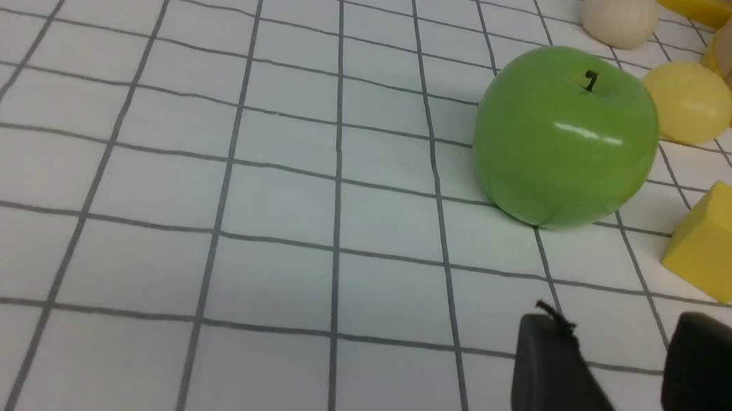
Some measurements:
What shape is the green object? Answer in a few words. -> Roughly round
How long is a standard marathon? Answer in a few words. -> About 42.2 kilometres
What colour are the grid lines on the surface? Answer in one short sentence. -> The grid lines are dark grey.
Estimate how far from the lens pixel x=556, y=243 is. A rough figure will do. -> About 282 millimeters from the camera.
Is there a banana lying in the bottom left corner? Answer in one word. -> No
